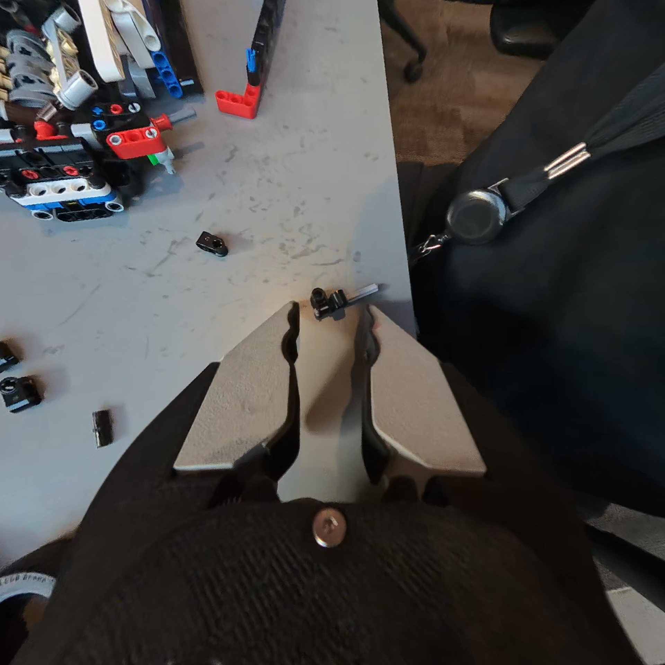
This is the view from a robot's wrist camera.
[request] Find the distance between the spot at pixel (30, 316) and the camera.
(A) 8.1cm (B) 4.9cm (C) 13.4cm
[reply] C
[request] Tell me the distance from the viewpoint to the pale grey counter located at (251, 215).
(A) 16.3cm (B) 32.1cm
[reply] A
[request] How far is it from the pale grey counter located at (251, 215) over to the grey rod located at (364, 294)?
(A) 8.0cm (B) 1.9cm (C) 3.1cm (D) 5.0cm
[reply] A
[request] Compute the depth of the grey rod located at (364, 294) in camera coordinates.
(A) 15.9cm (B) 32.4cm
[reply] A
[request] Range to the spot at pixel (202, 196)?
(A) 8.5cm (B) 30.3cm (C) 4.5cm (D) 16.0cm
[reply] D
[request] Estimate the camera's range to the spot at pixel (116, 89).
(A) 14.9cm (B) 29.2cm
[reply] A
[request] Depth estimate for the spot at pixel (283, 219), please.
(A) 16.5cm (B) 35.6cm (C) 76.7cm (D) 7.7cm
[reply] A
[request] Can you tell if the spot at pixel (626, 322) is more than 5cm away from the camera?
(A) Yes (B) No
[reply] A
